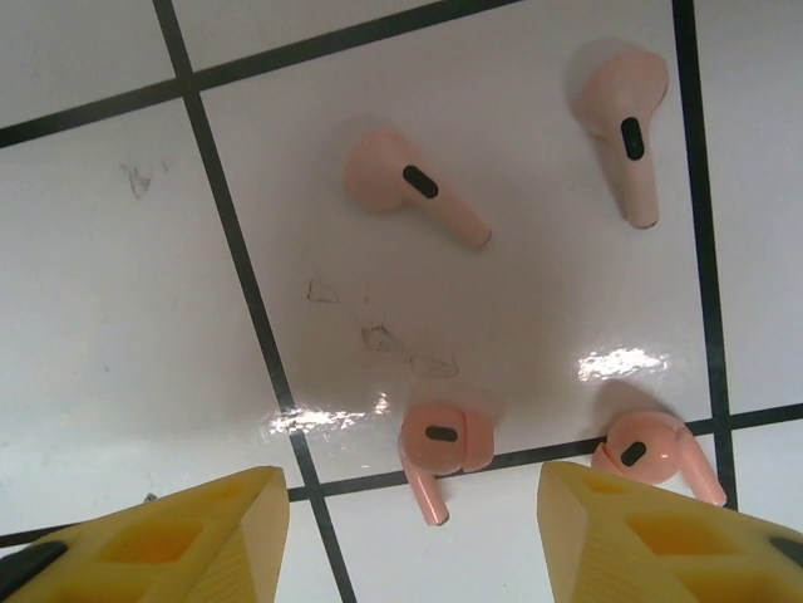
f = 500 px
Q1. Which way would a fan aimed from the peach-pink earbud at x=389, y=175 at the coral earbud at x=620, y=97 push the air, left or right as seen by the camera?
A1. right

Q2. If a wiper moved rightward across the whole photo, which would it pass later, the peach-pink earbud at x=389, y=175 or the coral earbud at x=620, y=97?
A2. the coral earbud

